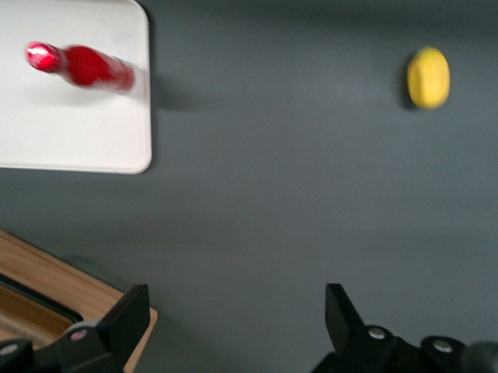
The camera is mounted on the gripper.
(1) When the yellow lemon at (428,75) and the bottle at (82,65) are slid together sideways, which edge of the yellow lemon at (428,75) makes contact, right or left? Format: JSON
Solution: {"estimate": "left"}
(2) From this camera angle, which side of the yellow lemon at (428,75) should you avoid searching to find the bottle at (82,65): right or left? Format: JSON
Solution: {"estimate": "right"}
